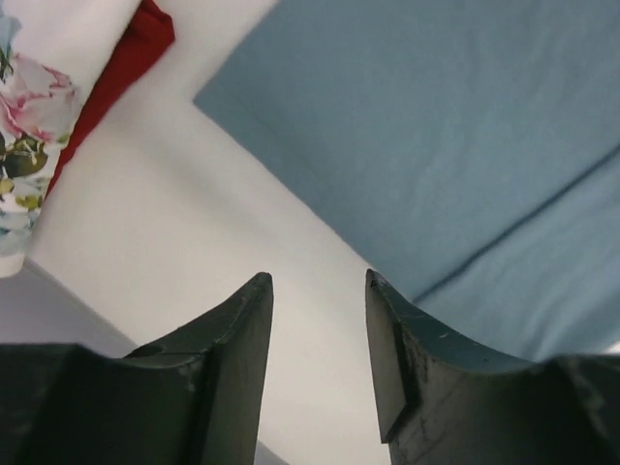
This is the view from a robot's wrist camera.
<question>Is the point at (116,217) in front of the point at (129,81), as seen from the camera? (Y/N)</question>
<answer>N</answer>
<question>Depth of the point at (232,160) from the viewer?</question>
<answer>28 centimeters</answer>
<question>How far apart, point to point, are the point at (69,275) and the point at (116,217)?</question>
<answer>8 centimeters</answer>
